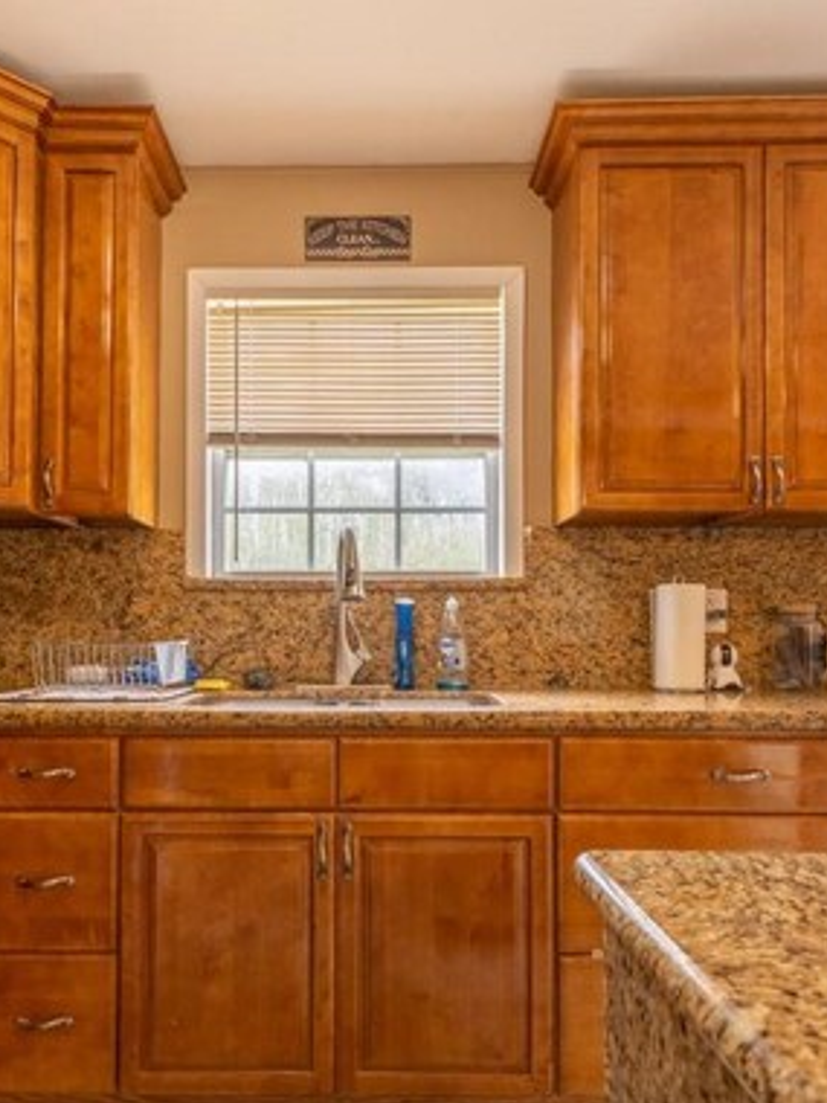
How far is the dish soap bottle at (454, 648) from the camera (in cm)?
260.2
